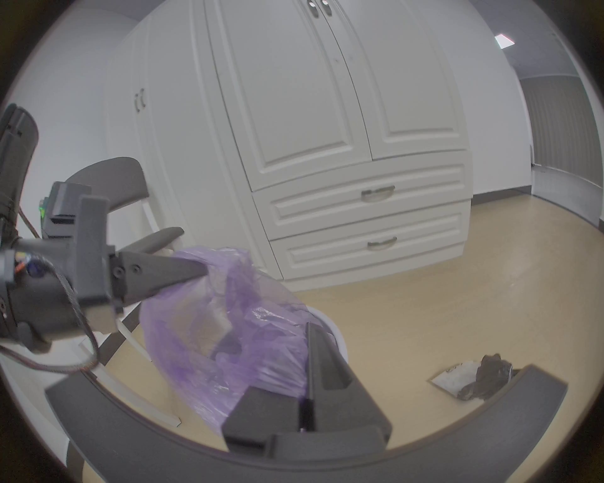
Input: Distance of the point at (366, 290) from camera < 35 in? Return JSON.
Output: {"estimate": true}
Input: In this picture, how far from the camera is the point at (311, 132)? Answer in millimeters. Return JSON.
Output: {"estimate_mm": 426}
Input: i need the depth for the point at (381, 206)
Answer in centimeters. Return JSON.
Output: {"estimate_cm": 48.9}
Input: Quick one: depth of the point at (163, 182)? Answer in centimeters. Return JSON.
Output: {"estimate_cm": 52.5}
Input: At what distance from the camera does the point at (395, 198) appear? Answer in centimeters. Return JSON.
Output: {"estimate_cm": 47.3}
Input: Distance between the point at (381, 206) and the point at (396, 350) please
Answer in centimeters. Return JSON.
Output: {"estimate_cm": 42.8}
